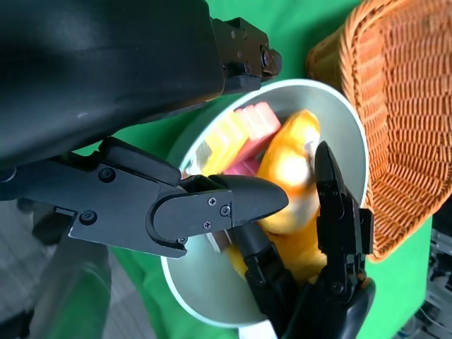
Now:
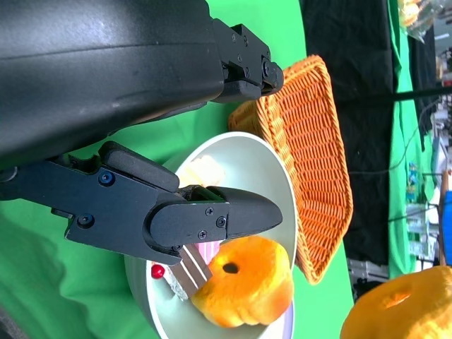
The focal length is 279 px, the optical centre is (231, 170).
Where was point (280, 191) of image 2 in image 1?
[353, 155]
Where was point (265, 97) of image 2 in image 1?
[355, 31]
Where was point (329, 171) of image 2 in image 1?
[434, 134]
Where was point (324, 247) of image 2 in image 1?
[400, 224]
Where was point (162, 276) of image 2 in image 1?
hidden
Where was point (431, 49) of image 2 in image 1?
out of view
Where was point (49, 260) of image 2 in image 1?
hidden
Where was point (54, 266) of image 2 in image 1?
hidden
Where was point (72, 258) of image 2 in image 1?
hidden
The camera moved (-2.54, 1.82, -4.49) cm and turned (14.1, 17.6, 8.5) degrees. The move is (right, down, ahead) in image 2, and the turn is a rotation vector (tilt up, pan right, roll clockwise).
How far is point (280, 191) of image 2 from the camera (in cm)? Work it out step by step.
In image 1: (353, 155)
Lens distortion: small
Corrected for the turn = (353, 155) rotated by (-14.1, -17.6, -8.5) degrees = (263, 212)
Shift in y = 212 - 191 = 21 px
Pixels from centre = 212 - 170 = 42 px
Depth = (focal length * move down - pixels from centre * move ahead) / shift = (279 * 1.82 - 42 * (-4.49)) / 21 = (507.78 - (-188.58)) / 21 = 696.36 / 21 = 33.2 cm
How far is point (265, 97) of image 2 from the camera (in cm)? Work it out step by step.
In image 1: (355, 31)
Lens distortion: small
Corrected for the turn = (355, 31) rotated by (-14.1, -17.6, -8.5) degrees = (243, 107)
Shift in x = 243 - 265 = -22 px
Pixels from centre = 243 - 231 = 12 px
Depth = (focal length * move right - pixels from centre * move ahead) / shift = (279 * (-2.54) - 12 * (-4.49)) / (-22) = (-708.66 - (-53.88)) / (-22) = -654.78 / (-22) = 29.8 cm
